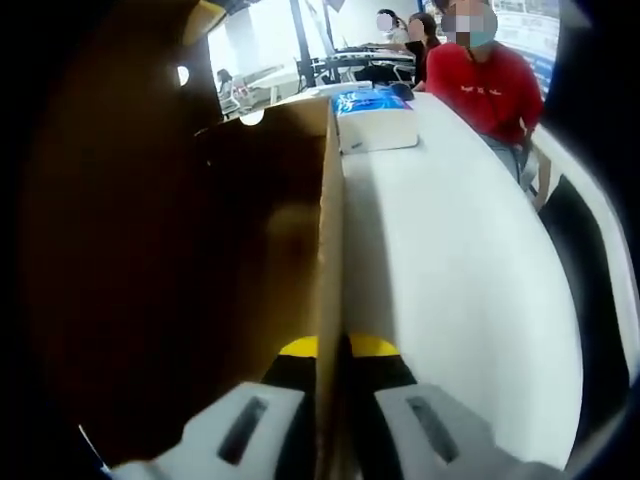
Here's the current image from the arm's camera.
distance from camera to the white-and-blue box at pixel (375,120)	0.22 meters
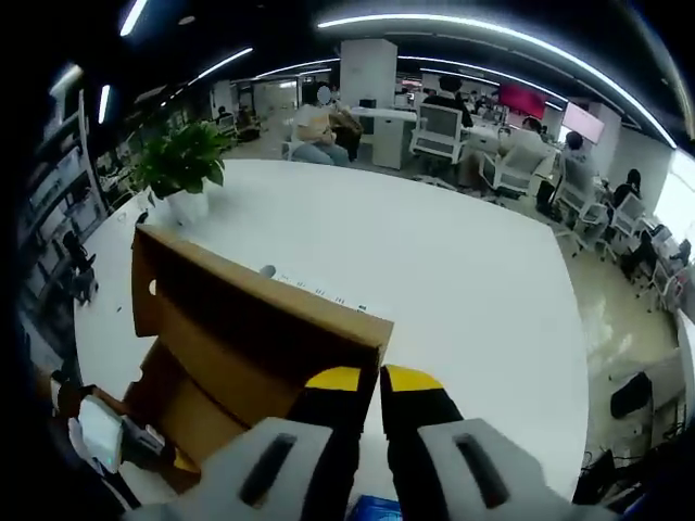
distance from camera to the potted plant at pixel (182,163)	0.44 meters
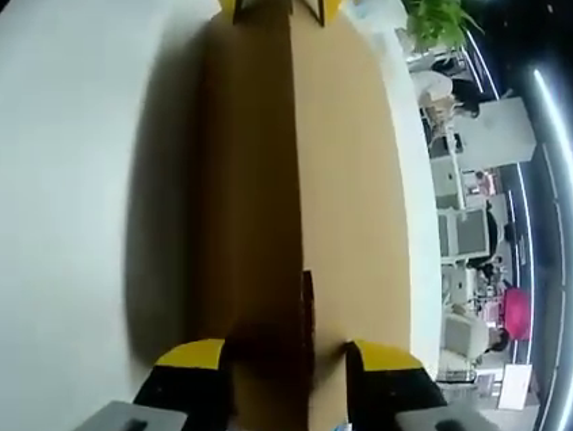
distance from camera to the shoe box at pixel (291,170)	0.12 meters
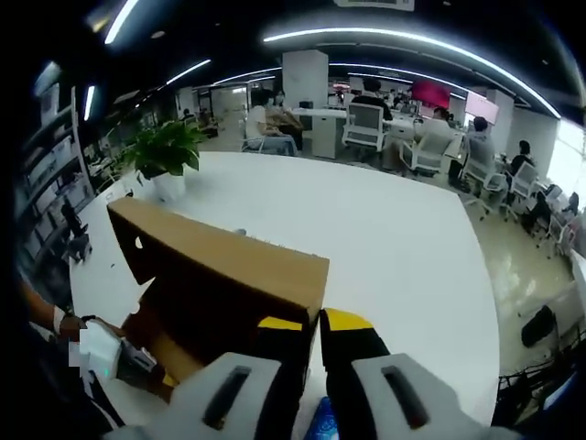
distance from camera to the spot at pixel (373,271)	0.40 meters
